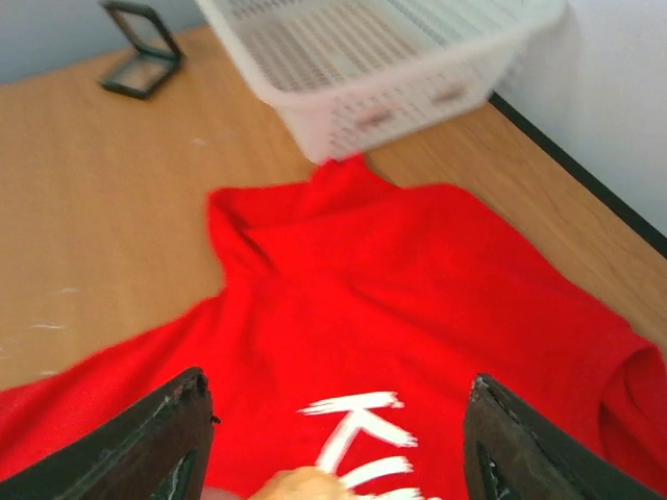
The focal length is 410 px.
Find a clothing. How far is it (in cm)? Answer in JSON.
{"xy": [373, 294], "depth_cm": 29.8}
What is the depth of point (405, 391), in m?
0.26
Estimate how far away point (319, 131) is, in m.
0.33
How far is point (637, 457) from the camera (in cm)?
23.0
